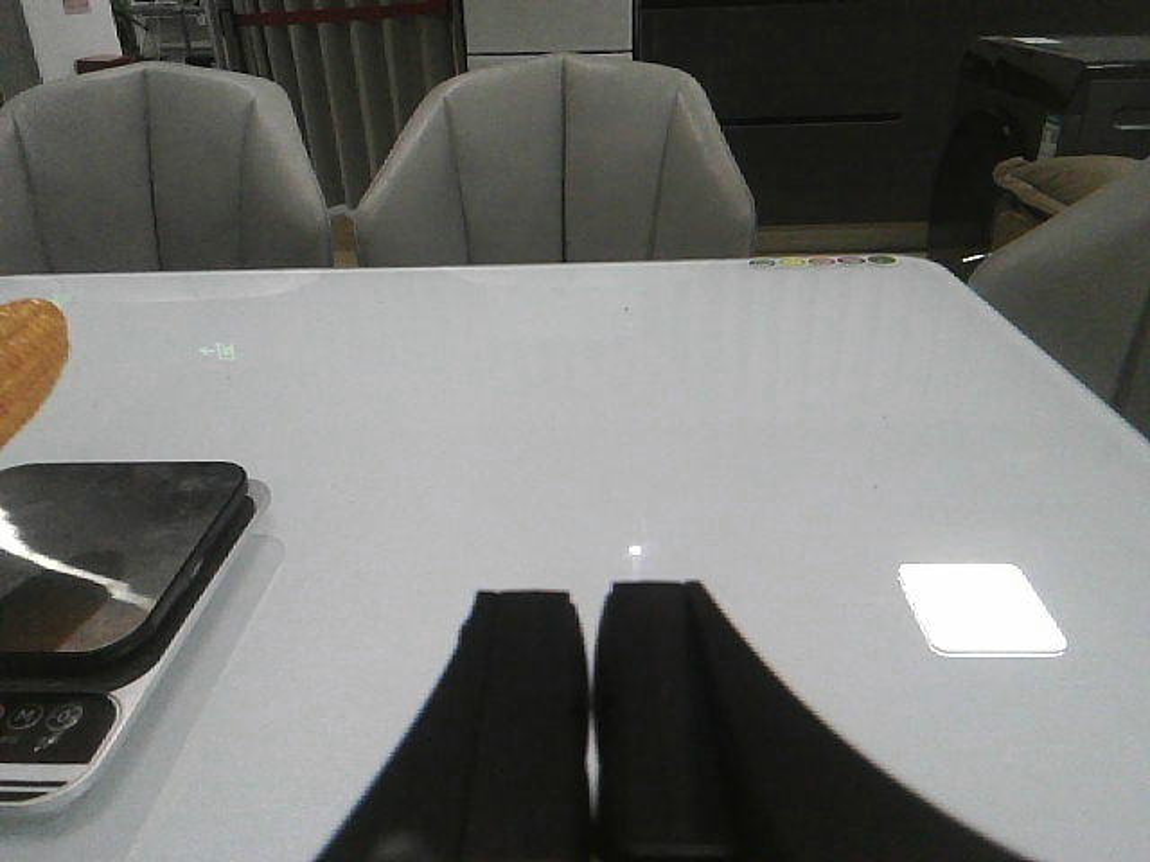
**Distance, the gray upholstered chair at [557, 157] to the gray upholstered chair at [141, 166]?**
Roughly 0.531 m in a straight line.

